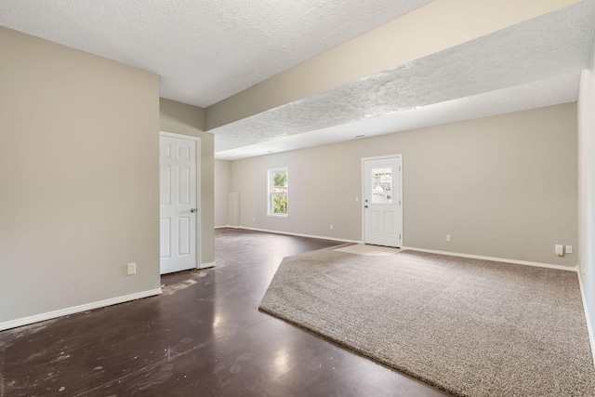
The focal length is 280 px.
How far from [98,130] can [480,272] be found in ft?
16.9

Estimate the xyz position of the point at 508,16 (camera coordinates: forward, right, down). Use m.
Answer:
(1.84, 1.40, -1.21)

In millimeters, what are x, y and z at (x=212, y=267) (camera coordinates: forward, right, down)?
(4469, -1376, 1113)

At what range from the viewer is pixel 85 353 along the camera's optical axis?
6.52 ft

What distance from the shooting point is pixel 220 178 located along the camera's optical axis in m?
9.64

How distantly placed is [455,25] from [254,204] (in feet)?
25.6

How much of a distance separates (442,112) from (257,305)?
412 centimetres

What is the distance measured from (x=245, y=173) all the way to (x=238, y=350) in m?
7.81

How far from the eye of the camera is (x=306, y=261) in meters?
4.78

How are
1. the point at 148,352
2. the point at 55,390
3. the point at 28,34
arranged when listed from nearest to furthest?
the point at 55,390
the point at 148,352
the point at 28,34

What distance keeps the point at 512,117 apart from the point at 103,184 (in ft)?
19.5

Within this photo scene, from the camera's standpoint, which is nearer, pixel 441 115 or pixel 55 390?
pixel 55 390

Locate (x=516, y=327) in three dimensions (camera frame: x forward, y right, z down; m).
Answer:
(2.34, 1.86, 1.10)

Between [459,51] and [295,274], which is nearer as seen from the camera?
[459,51]

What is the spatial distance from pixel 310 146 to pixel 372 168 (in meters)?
1.97

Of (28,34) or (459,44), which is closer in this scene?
(459,44)

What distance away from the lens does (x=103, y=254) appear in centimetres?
286

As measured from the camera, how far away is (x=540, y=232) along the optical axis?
4.35 metres

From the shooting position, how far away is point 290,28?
2.38 m

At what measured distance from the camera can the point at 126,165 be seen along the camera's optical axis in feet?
9.86

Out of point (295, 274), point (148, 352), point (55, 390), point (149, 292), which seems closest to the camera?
point (55, 390)

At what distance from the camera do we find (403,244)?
589 cm

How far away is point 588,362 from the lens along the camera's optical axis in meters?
1.85
